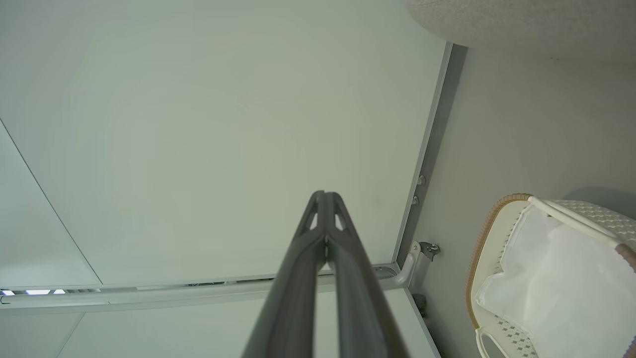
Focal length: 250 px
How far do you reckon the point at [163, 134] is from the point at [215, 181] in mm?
Just about 188 mm.
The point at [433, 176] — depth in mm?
831 mm.
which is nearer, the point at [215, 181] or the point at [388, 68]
The point at [388, 68] is nearer.
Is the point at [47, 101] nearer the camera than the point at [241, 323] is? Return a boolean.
true
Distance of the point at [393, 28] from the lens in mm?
Roughly 589 mm from the viewpoint.
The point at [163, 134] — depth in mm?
It's roughly 654 mm from the lens.
